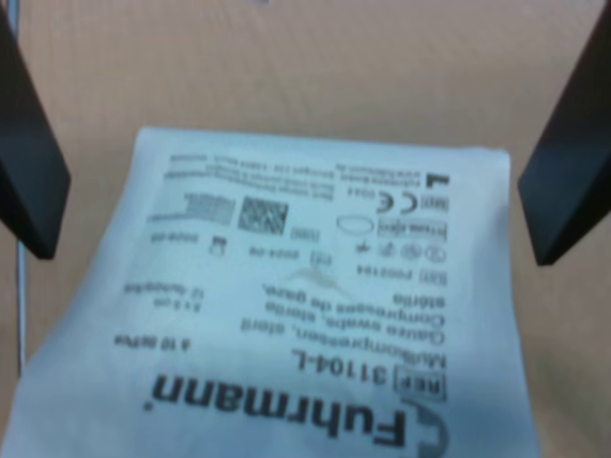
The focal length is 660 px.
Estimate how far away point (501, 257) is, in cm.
11.4
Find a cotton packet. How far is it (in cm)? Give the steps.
Location: (279, 353)
Edge pixels: (62, 320), (514, 320)
Size in pixels = 514 - 62 = 452 px
Physical size: about 7.2 cm
Depth = focal length * physical size / size in pixels = 660 * 7.2 / 452 = 10.5 cm
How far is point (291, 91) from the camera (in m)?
0.198
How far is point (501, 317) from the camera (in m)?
0.105
